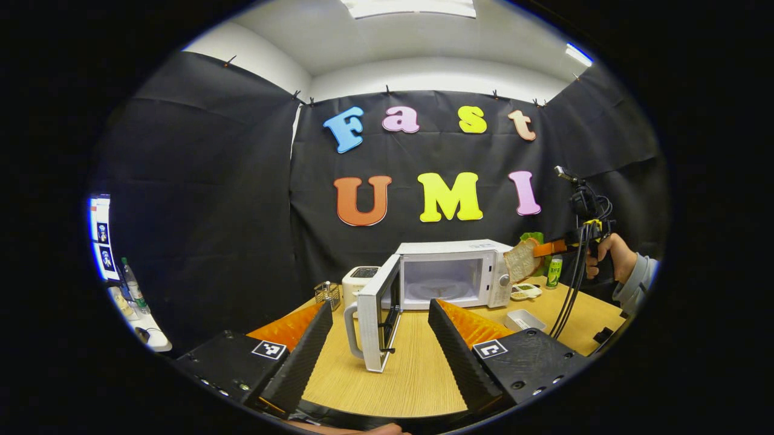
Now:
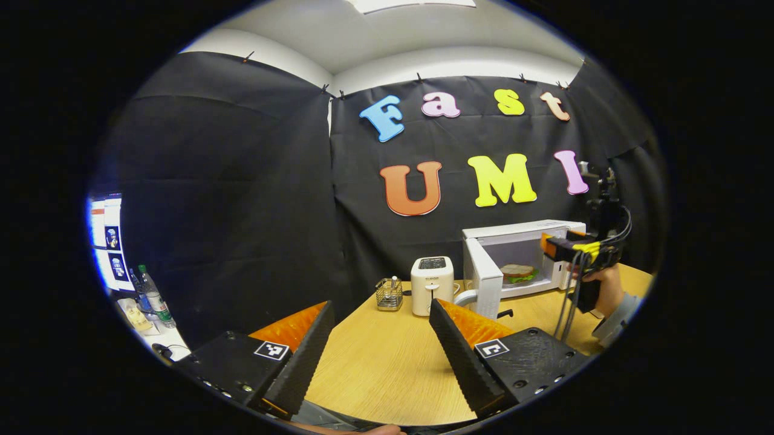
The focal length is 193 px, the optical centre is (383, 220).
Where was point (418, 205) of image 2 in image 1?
[365, 216]
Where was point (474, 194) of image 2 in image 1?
[420, 209]
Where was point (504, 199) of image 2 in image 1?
[449, 216]
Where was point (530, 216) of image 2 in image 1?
[472, 234]
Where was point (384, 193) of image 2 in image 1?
[336, 202]
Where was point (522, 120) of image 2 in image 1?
[482, 139]
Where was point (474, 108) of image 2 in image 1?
[435, 124]
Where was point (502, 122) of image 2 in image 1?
[460, 140]
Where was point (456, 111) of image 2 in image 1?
[415, 127]
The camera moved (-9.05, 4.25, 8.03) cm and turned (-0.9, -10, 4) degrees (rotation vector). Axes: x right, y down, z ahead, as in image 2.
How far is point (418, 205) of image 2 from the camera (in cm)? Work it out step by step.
Same point in image 1: (365, 216)
Lens distortion: small
Without the rotation = (365, 216) rotated by (0.9, 10, -4) degrees = (398, 213)
Parallax in x = 398 - 418 = -20 px
Pixels from centre = 398 - 383 = 15 px
Depth = (focal length * move right - pixels from centre * move ahead) / parallax = (193 * (-9.05) - 15 * 8.03) / (-20) = (-1746.65 - 120.45) / (-20) = -1867.1 / (-20) = 93.4 cm
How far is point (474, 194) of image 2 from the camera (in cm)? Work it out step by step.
Same point in image 1: (420, 209)
Lens distortion: too large to triangulate
Depth: about 85.3 cm
